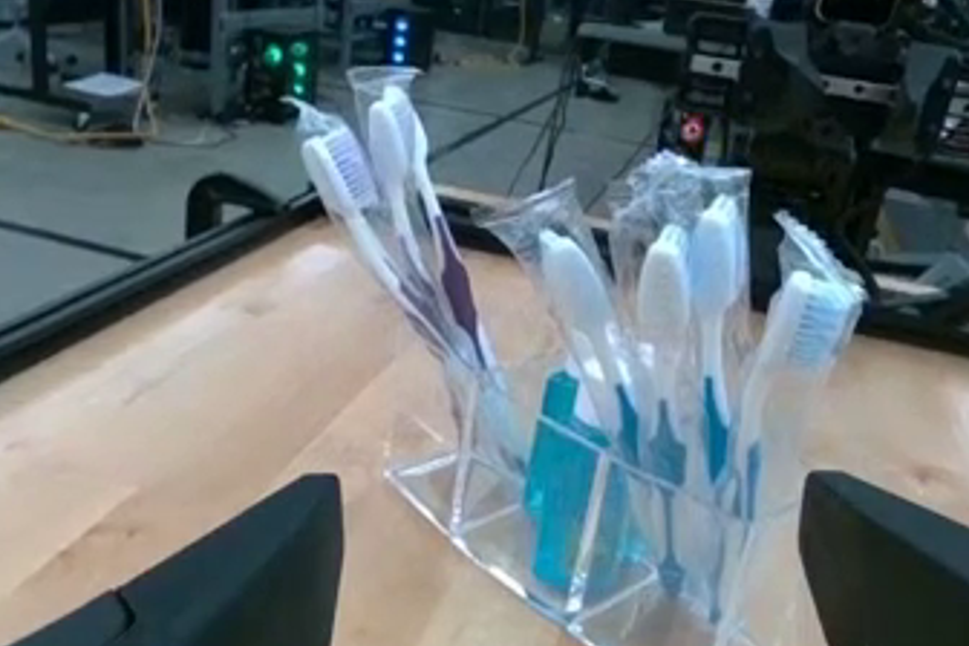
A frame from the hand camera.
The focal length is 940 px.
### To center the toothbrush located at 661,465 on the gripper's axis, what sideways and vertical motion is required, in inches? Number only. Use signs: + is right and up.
[2.0, -3.8]

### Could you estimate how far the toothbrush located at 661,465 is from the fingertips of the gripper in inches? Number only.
8.8

